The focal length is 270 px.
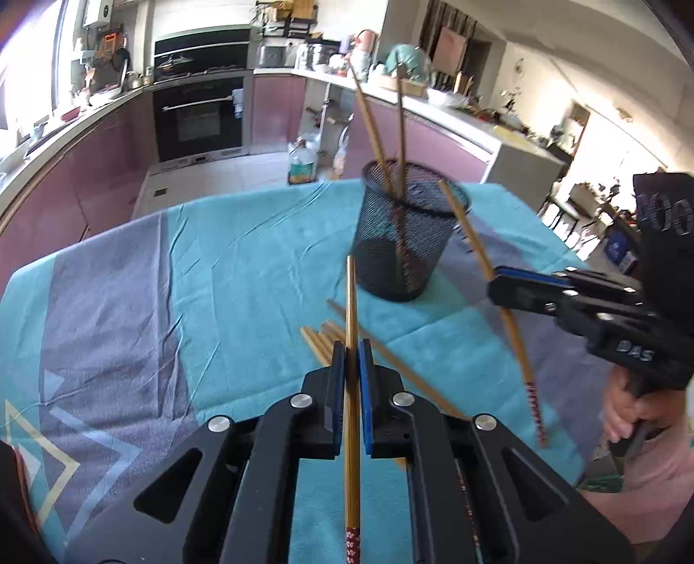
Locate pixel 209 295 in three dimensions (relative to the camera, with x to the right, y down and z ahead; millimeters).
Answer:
(-110, 12, 189)

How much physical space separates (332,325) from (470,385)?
11.4 cm

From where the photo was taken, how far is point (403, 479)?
12.3 centimetres

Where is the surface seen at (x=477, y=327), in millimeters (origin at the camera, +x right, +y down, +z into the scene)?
(113, 42, 214)

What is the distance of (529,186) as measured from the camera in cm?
75.9

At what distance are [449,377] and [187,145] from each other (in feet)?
7.611

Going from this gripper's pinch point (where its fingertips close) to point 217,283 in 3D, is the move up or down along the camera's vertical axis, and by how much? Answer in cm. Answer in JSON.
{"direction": "up", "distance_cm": 3.2}

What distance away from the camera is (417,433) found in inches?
2.43

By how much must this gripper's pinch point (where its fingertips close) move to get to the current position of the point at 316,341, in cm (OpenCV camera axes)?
(-2.2, 0.8, 5.1)

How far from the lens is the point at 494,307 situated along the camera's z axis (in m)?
0.234

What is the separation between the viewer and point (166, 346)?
5.97 inches

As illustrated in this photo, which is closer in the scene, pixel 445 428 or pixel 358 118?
pixel 445 428

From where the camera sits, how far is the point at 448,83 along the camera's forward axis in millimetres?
2665

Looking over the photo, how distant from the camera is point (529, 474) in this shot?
4.1cm

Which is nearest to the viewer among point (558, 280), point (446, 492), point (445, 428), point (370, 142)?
point (446, 492)

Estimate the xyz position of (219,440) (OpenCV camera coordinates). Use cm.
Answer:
(-3.6, 4.4, 5.7)

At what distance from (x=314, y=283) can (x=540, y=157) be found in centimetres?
91.4

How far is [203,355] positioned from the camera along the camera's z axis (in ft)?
0.510

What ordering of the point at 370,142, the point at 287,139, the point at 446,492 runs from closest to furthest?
the point at 446,492 < the point at 370,142 < the point at 287,139

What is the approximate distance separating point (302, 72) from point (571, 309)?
208.6cm

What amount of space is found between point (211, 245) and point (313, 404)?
0.660ft

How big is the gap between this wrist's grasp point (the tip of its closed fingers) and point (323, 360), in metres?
0.048

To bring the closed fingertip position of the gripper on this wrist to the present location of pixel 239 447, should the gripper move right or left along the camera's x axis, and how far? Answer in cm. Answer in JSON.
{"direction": "left", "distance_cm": 3.2}

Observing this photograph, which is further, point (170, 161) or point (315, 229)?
point (170, 161)

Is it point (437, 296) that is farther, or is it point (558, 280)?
point (437, 296)

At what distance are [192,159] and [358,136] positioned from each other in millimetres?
1486

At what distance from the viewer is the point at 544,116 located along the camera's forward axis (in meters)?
3.386
